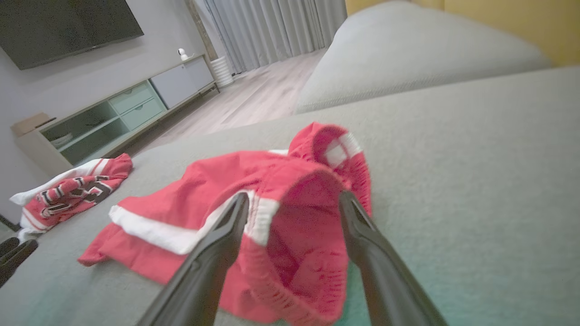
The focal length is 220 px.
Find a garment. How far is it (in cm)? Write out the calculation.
Position in the image: (77, 189)
Opposite edges: (63, 172), (80, 211)
Span in the image = sqrt((80 - 63)^2 + (211 - 172)^2) = 43 px
Real span ≈ 7.4 cm
Depth = focal length * real span / span in the image = 220 * 7.4 / 43 = 37.9 cm
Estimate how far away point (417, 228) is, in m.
0.151
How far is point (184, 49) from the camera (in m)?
2.846
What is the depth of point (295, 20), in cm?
313.6
